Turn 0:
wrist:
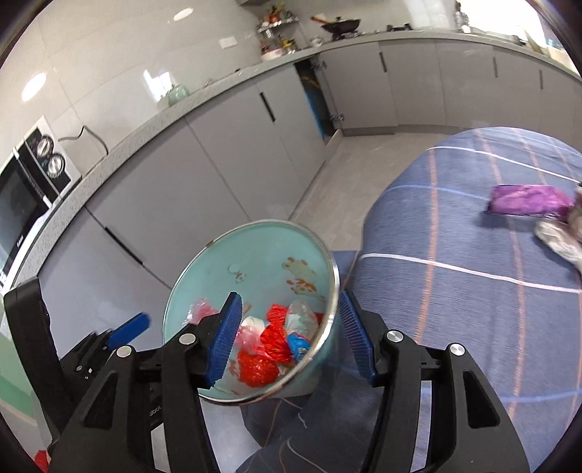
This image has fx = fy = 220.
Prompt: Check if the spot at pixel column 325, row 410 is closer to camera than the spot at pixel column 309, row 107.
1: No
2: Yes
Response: 2: Yes

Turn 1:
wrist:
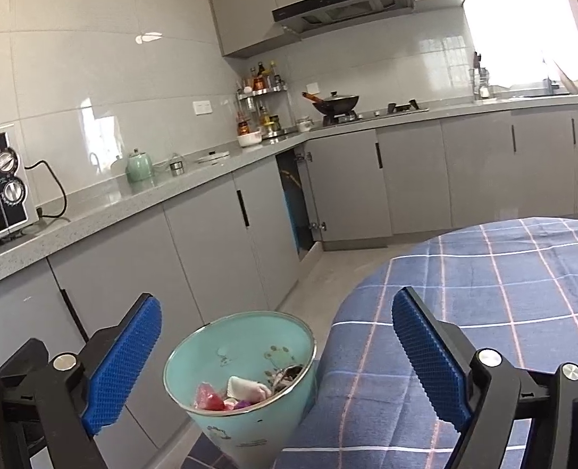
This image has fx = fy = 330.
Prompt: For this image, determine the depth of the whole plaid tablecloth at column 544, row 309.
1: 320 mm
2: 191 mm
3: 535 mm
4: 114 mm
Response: 1: 320 mm

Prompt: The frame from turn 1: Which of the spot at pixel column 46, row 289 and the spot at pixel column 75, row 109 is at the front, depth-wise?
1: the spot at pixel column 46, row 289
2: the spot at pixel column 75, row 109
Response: 1: the spot at pixel column 46, row 289

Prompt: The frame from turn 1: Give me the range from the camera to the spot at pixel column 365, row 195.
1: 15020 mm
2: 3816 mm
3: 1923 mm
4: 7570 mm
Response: 3: 1923 mm

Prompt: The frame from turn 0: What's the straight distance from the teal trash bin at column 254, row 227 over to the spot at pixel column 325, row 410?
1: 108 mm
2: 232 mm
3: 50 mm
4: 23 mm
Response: 2: 232 mm

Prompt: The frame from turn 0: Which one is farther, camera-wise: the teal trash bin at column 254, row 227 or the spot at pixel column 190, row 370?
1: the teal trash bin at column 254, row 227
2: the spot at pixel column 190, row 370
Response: 1: the teal trash bin at column 254, row 227

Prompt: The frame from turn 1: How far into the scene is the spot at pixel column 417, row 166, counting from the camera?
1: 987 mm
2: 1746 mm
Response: 2: 1746 mm

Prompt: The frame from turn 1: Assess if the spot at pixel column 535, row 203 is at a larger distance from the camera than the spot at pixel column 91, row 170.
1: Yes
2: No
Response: 1: Yes

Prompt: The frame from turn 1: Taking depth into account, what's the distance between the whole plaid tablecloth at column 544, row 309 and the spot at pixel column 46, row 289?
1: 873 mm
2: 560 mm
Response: 1: 873 mm

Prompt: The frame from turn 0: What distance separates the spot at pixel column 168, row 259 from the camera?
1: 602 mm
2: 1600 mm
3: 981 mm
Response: 1: 602 mm

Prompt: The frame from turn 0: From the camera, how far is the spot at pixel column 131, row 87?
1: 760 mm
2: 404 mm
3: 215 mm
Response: 1: 760 mm

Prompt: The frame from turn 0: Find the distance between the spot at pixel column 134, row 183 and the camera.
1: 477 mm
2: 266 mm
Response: 1: 477 mm

